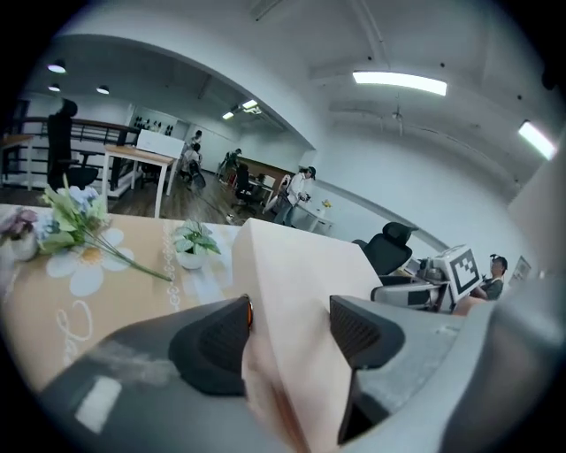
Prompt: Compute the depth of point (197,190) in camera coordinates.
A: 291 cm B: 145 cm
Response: A

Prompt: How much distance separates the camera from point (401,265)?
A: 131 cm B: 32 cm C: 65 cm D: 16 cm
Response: C

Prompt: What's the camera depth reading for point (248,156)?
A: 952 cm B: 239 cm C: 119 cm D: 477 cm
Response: D

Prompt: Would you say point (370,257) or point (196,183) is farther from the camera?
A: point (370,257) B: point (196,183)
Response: B

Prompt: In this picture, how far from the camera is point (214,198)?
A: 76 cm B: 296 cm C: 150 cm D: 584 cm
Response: B

